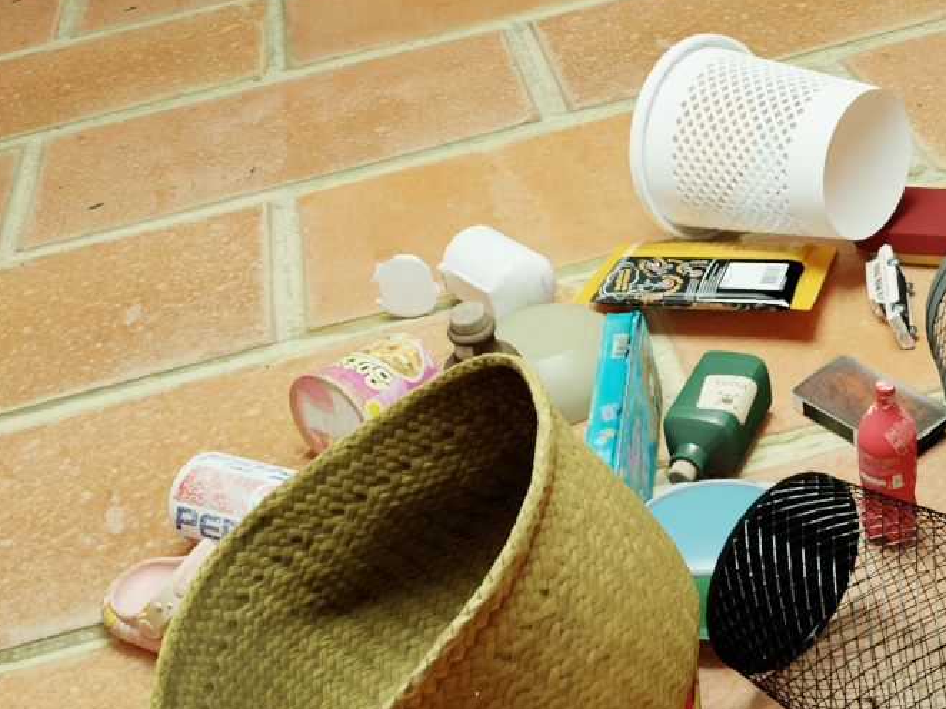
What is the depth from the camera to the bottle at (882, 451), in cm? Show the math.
Edges: (882, 378), (893, 544)
Real size across the view ~ 11.8 cm
Size in the image = sqrt((893 - 882)**2 + (544 - 378)**2) = 166 px
Focal length ~ 1310 px
Distance = focal length * real size / size in the image = 1310 * 11.8 / 166 = 93.1 cm
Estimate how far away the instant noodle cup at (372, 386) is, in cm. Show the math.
Edges: (295, 425), (420, 340)
Real size across the view ~ 13.2 cm
Size in the image = sqrt((420 - 295)**2 + (425 - 340)**2) = 151 px
Distance = focal length * real size / size in the image = 1310 * 13.2 / 151 = 114.5 cm
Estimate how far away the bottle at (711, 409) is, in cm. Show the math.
Edges: (742, 352), (676, 483)
Real size across the view ~ 11.8 cm
Size in the image = sqrt((742 - 676)**2 + (483 - 352)**2) = 147 px
Distance = focal length * real size / size in the image = 1310 * 11.8 / 147 = 105.2 cm
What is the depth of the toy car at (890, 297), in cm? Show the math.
Edges: (882, 245), (905, 349)
Real size across the view ~ 9.6 cm
Size in the image = sqrt((905 - 882)**2 + (349 - 245)**2) = 107 px
Distance = focal length * real size / size in the image = 1310 * 9.6 / 107 = 117.5 cm
